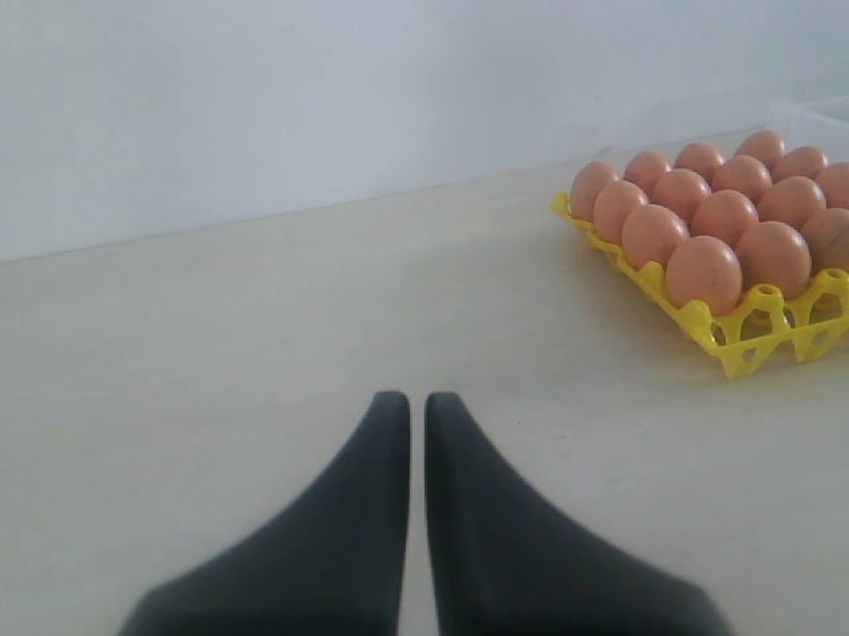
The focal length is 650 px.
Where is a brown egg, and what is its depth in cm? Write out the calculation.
Position in the image: (774, 255)
Opposite edges: (767, 282), (783, 223)
Apparent span = sqrt((783 - 767)^2 + (282 - 223)^2) = 61 px
Real span ≈ 3.5 cm
Depth = focal length * real span / apparent span = 650 * 3.5 / 61 = 37.3 cm
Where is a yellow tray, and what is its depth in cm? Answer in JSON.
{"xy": [744, 337], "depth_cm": 38.3}
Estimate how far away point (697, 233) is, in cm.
43.4
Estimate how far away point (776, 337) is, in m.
0.37
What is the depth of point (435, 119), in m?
0.68
